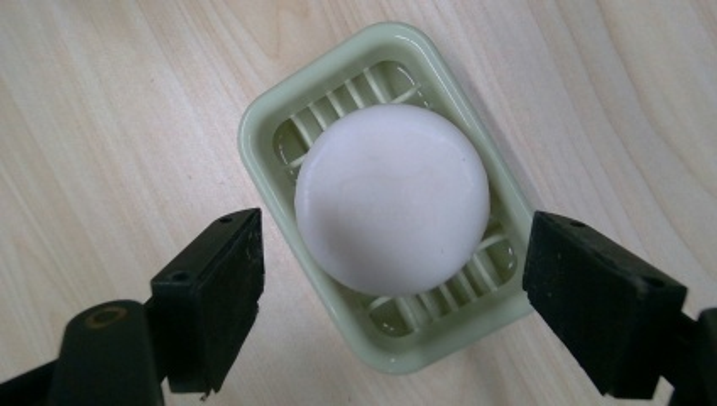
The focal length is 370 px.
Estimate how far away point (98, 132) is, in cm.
18.3
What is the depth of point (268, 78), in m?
0.173
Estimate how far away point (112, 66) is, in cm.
18.0
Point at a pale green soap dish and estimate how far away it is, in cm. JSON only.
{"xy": [384, 68], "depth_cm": 14.0}
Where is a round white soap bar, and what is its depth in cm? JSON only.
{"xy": [391, 202], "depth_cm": 11.8}
